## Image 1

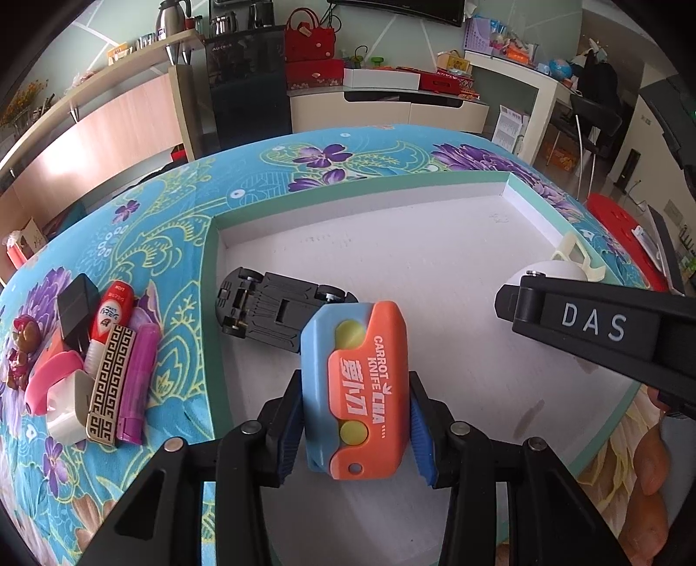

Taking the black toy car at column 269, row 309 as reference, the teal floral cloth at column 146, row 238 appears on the left side in the photo.
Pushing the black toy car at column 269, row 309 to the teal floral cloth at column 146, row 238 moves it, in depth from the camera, farther
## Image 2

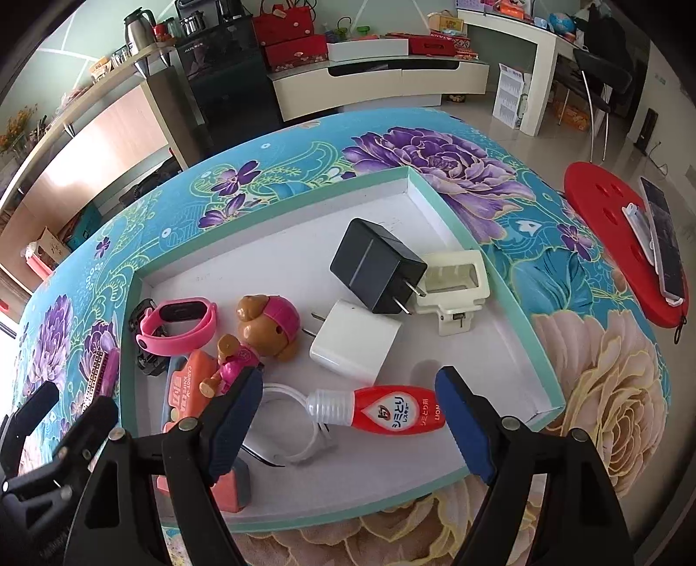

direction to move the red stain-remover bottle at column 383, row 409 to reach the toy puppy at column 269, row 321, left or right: left
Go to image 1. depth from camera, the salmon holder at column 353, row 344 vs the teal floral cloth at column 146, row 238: closer
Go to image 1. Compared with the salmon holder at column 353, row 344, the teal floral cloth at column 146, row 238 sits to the left in the photo.
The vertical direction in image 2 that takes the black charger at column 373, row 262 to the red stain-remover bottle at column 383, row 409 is down.
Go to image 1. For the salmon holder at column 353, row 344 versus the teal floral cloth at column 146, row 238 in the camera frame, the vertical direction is down.
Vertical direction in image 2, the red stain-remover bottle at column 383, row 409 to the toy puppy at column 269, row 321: up.
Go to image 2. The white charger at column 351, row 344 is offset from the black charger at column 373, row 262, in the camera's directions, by 1 cm left, 5 cm down and 1 cm back.
